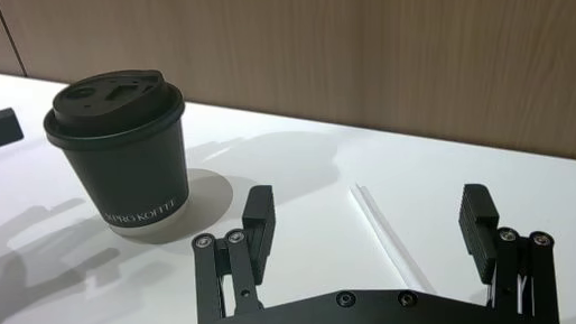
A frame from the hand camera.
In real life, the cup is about 117 millimeters long.
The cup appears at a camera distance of 283 millimeters.
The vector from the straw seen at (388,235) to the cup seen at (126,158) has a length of 189 millimeters.
